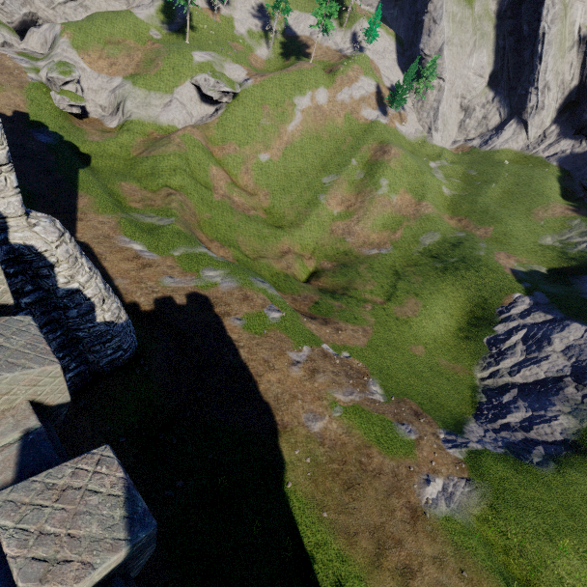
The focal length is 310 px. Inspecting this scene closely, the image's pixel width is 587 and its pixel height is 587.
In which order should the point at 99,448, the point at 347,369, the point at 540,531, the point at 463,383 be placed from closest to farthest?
1. the point at 99,448
2. the point at 540,531
3. the point at 347,369
4. the point at 463,383

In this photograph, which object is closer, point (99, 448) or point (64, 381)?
point (99, 448)

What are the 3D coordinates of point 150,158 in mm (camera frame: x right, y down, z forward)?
(-18981, -17875, 40309)

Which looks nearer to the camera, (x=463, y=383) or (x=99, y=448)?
(x=99, y=448)

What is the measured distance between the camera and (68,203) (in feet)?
94.6

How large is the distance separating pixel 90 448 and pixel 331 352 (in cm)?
1814

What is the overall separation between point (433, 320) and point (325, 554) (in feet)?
92.2

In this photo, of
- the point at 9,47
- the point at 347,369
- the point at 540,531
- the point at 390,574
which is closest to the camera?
the point at 390,574

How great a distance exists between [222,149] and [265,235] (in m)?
17.4

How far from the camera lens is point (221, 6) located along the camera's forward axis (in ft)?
193

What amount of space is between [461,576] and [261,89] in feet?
207

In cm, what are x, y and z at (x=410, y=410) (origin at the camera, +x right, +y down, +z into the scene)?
(928, 925, 2475)

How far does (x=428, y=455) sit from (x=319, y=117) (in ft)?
184

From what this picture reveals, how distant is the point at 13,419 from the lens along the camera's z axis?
4.77m

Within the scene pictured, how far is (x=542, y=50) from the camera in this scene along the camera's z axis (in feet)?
187

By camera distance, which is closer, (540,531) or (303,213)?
(540,531)

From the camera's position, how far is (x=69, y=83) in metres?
41.2

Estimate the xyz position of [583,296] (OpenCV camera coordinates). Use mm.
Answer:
(33197, 351, 35870)

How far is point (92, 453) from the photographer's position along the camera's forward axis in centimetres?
427

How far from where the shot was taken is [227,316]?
975 inches

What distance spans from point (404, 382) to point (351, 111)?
2069 inches

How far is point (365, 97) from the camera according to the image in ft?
197

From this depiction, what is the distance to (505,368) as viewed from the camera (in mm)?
32260
